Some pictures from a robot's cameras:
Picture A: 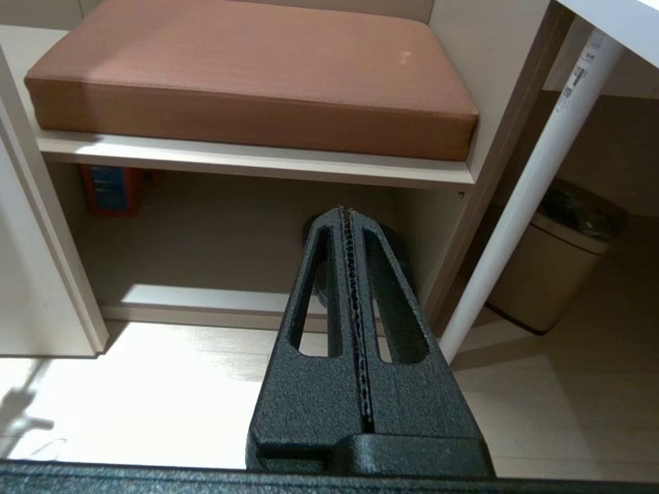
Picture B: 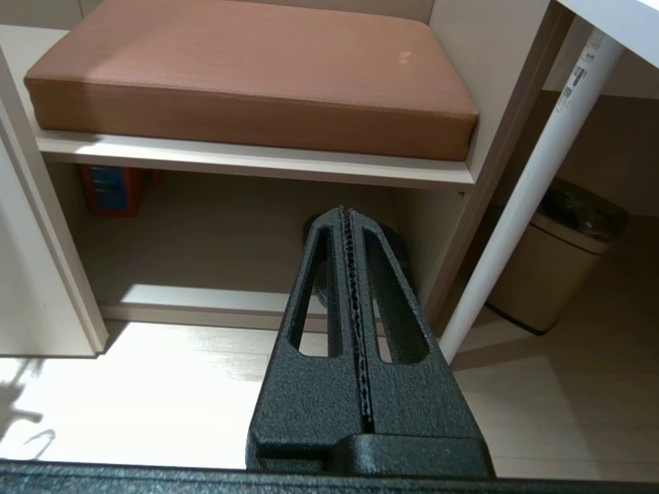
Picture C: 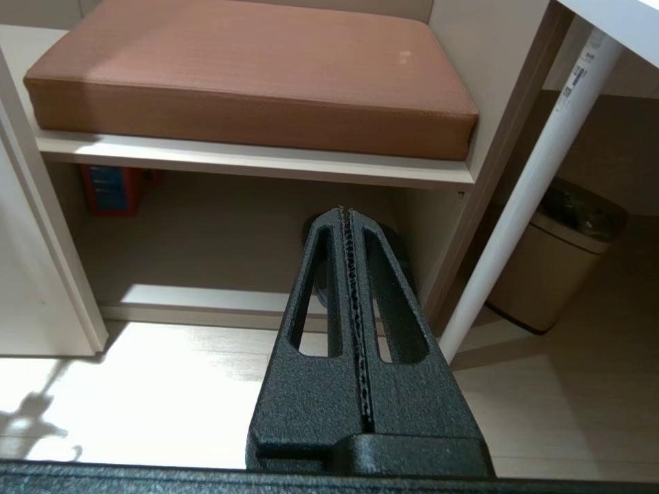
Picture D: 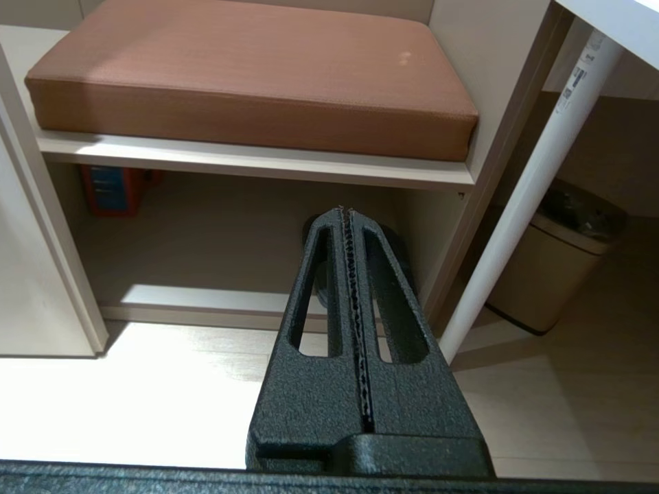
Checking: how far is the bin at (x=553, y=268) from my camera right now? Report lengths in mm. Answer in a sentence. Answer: The distance from the camera to the bin at (x=553, y=268) is 910 millimetres.
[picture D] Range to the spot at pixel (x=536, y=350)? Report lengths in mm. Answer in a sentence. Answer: In camera coordinates, the spot at pixel (x=536, y=350) has a depth of 1004 millimetres.
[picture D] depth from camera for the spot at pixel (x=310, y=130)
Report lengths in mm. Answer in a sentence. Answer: The spot at pixel (x=310, y=130) lies at roughly 684 millimetres from the camera.
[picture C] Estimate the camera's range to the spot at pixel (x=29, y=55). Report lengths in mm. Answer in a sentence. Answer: As far as I can tell, the spot at pixel (x=29, y=55) is 834 millimetres from the camera.
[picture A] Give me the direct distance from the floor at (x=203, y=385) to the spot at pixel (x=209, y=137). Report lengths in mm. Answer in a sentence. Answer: From the floor at (x=203, y=385) to the spot at pixel (x=209, y=137) it is 474 millimetres.
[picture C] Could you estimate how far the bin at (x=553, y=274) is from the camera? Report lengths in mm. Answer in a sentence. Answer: The distance from the camera to the bin at (x=553, y=274) is 920 millimetres.
